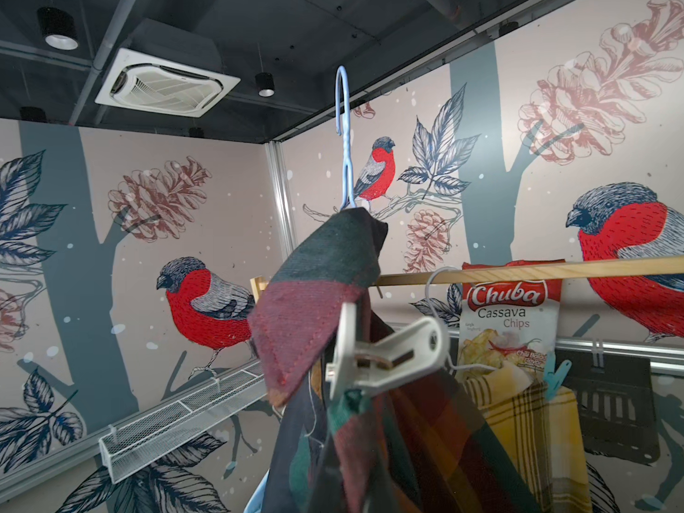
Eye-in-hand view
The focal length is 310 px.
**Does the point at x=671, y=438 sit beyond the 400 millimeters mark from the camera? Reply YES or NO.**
YES

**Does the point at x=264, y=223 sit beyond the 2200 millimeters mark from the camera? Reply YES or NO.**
NO

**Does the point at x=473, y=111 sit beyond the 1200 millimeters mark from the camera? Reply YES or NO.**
NO

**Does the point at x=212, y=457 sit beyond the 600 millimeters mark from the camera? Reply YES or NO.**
YES

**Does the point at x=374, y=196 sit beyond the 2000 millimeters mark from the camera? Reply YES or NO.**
NO

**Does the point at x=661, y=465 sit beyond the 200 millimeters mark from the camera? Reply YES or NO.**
YES

